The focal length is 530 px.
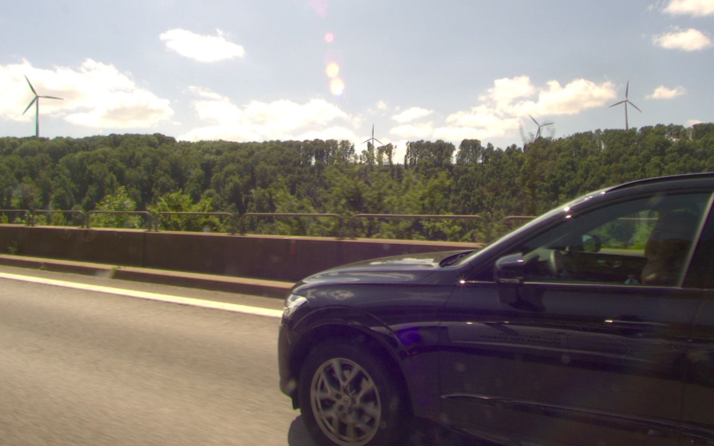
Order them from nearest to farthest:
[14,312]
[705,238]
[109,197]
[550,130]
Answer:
[705,238] → [14,312] → [550,130] → [109,197]

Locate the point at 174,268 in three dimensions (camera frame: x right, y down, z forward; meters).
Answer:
(-3.66, 0.86, 10.72)

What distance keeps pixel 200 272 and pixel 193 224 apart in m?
11.3

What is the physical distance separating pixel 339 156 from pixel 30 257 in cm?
782

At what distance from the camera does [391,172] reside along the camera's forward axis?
13648 mm

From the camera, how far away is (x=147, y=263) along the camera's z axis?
1115 centimetres

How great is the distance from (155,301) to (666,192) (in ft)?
24.7

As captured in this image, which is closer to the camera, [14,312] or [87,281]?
[14,312]

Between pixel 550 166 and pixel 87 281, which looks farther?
pixel 550 166

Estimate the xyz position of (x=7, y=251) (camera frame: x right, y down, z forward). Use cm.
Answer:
(-935, 73, 1439)

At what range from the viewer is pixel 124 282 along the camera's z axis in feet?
33.5

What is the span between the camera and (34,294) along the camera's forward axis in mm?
9080

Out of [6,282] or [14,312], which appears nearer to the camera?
[14,312]

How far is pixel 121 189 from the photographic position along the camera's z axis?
910 inches

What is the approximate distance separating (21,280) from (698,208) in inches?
460

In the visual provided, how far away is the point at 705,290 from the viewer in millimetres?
3541

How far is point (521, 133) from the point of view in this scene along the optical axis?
12.0 metres

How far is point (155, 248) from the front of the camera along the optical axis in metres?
11.0

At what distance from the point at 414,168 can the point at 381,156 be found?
6.39 feet

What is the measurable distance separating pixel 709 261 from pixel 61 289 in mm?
9877

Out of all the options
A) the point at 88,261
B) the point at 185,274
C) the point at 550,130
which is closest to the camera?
the point at 185,274

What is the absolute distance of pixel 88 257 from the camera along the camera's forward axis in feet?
40.6

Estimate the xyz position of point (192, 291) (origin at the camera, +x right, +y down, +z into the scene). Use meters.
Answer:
(-2.82, 1.12, 9.20)
